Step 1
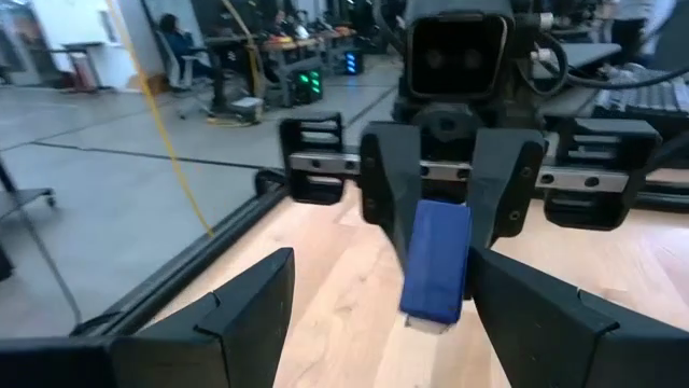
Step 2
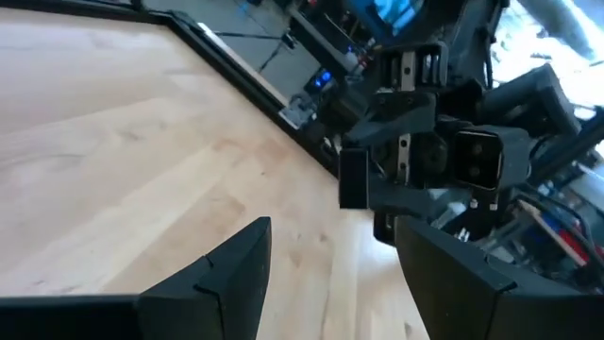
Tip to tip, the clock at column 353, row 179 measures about 3.3 cm.
